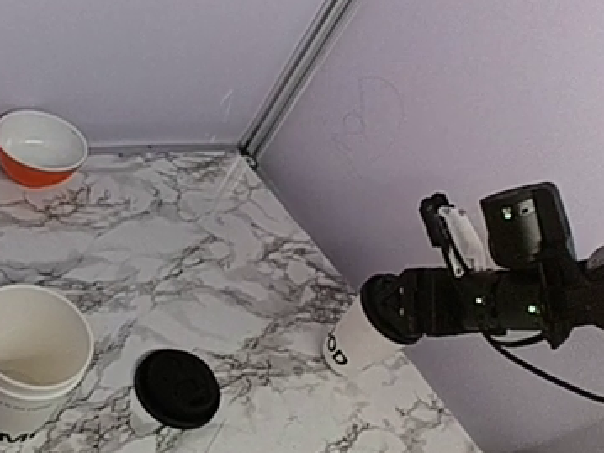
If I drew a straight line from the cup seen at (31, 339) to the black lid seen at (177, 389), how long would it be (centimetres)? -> 17.4 centimetres
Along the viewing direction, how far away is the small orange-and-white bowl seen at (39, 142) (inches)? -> 27.0 inches
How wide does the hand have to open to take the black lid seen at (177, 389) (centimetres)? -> 8.2 centimetres
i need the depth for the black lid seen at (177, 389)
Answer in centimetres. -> 53.3 centimetres
